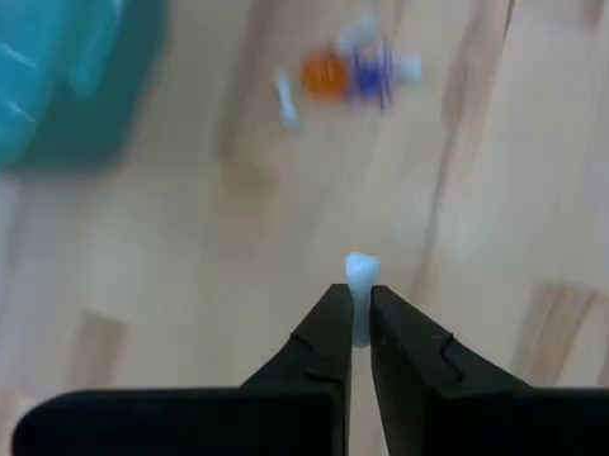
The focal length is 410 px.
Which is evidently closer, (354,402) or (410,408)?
(410,408)

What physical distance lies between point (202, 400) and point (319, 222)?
0.579 feet

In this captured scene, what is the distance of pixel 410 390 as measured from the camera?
0.066m

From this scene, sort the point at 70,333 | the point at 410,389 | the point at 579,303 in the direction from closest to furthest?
the point at 410,389 → the point at 579,303 → the point at 70,333

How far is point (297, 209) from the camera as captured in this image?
0.693 feet

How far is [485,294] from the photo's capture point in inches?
7.95

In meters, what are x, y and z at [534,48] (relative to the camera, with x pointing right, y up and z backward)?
(0.117, 0.091, -0.202)

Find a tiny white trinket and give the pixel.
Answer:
(360, 269)

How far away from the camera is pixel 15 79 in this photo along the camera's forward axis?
0.222 meters

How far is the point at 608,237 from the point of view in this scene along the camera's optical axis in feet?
0.645

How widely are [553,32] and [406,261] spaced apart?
13.8cm

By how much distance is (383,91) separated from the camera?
207mm

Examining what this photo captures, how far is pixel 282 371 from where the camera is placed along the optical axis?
6.2 cm

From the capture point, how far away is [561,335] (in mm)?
198

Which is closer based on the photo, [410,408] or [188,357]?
[410,408]

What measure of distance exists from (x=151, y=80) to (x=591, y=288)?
0.249 m

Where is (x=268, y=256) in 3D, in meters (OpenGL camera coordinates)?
(-0.018, -0.015, -0.212)

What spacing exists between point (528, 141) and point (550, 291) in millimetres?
77
